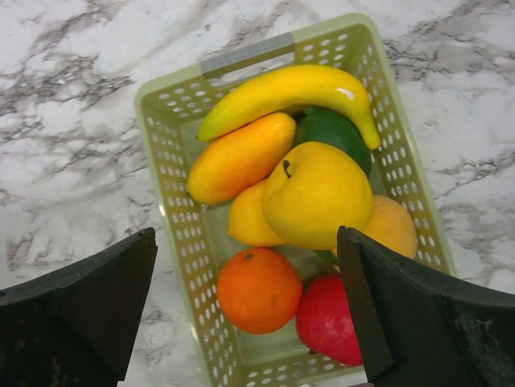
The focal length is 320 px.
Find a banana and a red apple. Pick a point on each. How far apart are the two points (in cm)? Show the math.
Banana: at (290, 89), depth ≈ 26.5 cm
Red apple: at (330, 318), depth ≈ 25.1 cm
Difference in the image plane ≈ 19.0 cm
Depth difference = 26.5 − 25.1 = 1.4 cm
Total distance = √(difference in the image plane² + depth difference²) = √(19.0² + 1.4²) = 19.1 cm
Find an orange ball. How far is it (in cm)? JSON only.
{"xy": [260, 290], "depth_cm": 25.4}
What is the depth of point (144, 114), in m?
0.271
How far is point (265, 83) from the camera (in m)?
0.267
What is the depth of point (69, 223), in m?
0.360
